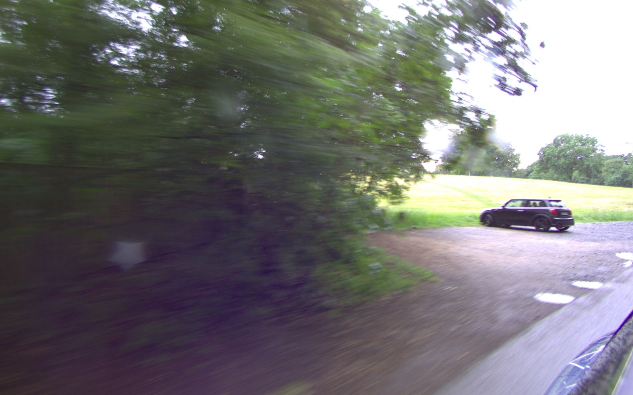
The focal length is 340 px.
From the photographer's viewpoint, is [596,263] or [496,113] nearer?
[496,113]

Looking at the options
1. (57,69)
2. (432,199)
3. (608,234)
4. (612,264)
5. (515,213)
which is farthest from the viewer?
(432,199)

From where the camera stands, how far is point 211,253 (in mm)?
9023

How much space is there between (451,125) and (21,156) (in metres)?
8.18

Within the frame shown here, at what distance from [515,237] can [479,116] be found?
8.82 metres

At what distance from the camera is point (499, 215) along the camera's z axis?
1640 cm

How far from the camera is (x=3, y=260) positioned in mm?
3739

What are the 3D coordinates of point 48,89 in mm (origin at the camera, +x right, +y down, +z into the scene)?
(-2384, -928, 2952)

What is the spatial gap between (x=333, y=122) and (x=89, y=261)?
5403 mm

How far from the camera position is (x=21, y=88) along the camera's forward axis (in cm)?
272

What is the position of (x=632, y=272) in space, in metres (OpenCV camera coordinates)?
(6.44, 1.47, 7.15)

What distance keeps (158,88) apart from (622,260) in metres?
10.9

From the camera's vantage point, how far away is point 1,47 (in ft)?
6.13

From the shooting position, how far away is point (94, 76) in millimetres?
2851

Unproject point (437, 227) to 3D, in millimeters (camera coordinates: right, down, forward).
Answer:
(5308, 1282, 15104)

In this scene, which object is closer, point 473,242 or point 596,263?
point 596,263

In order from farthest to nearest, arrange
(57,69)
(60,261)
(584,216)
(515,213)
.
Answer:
1. (584,216)
2. (515,213)
3. (60,261)
4. (57,69)

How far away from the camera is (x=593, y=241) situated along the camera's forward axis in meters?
12.0

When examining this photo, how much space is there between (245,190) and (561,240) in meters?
11.3

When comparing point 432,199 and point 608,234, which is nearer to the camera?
point 608,234

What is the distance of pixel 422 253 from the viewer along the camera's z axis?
30.0ft

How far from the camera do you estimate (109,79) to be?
2810 millimetres

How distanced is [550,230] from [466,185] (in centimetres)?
3430
